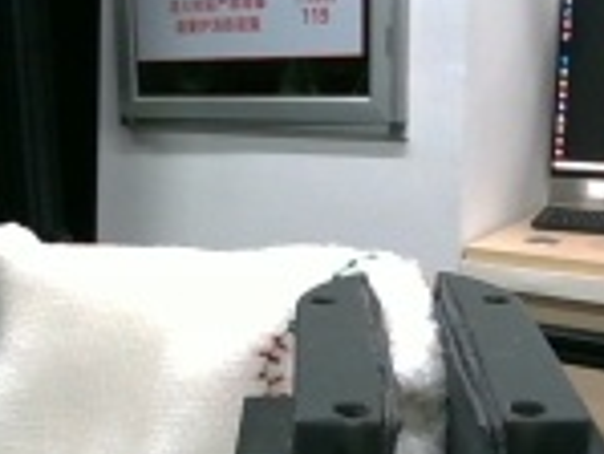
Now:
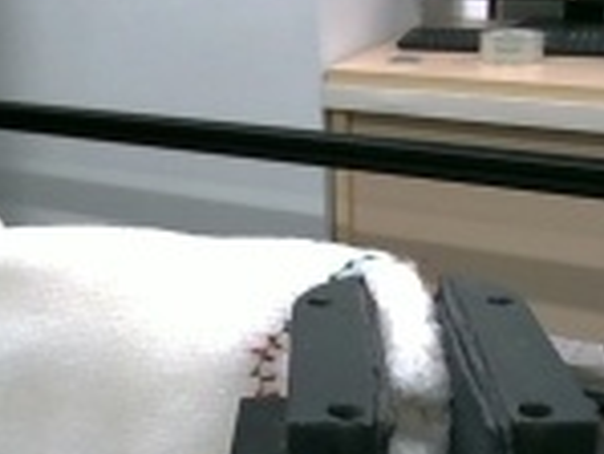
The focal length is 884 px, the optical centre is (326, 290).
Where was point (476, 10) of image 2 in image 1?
[599, 190]
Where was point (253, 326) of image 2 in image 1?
moved
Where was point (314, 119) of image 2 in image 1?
hidden
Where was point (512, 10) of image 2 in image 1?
out of view
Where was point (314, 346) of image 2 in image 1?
on the gripper
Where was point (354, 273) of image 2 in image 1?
on the gripper
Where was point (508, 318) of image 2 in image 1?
on the gripper
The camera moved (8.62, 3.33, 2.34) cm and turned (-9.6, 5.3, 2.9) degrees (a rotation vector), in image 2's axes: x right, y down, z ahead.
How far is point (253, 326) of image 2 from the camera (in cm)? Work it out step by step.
In image 1: it moved, so can't triangulate
Depth ≈ 12.5 cm
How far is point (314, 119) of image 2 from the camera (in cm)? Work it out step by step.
In image 1: hidden, so can't triangulate
Depth ≈ 146.3 cm
